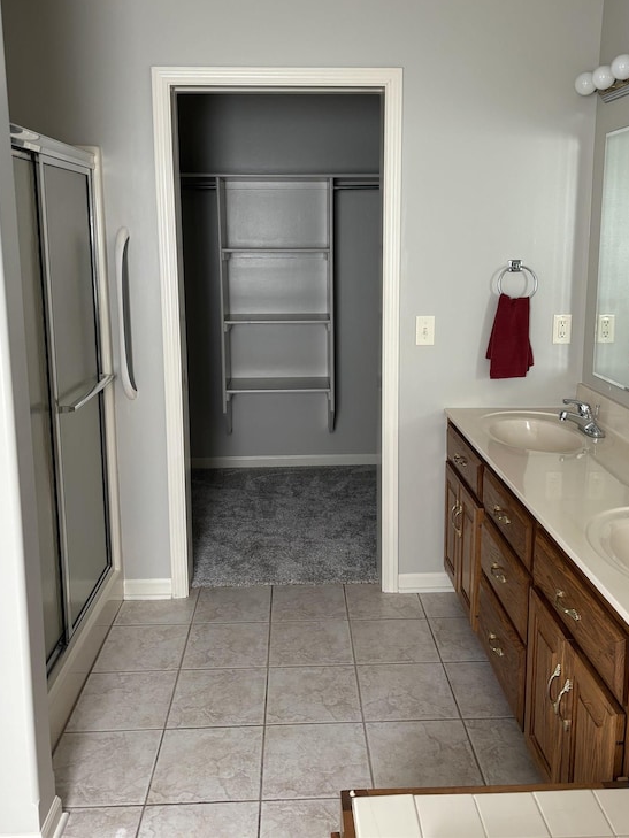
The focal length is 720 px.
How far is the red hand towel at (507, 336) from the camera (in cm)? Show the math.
Endpoints: (504, 293), (508, 379)
Actual size ~ 35.3 cm
Size in the image = sqrt((508 - 504)**2 + (379 - 293)**2) = 86 px
Depth = focal length * actual size / size in the image = 720 * 35.3 / 86 = 295.5 cm
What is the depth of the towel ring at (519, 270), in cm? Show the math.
Endpoints: (495, 280), (538, 280)
Actual size ~ 18.0 cm
Size in the image = 538 - 495 = 43 px
Depth = focal length * actual size / size in the image = 720 * 18.0 / 43 = 301.4 cm
